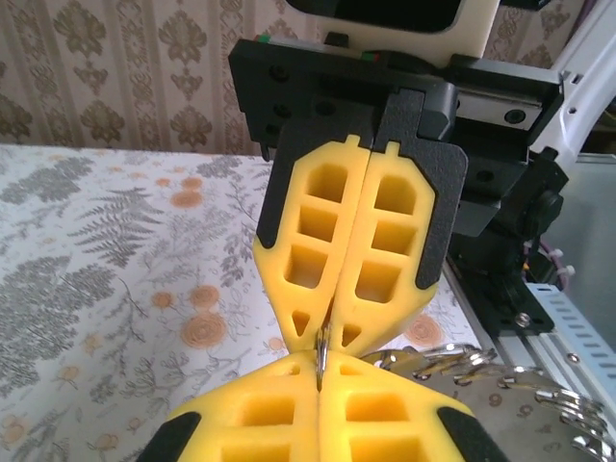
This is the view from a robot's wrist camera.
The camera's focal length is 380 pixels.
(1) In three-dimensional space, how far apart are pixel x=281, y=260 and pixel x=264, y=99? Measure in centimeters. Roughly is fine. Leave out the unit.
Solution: 6
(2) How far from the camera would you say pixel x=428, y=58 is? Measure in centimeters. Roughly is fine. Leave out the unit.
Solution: 12
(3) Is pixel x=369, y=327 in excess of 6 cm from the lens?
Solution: Yes.
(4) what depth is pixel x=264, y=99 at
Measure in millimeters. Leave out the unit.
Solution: 127
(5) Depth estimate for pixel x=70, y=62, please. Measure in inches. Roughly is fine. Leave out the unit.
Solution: 22
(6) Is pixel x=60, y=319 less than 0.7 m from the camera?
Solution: Yes.
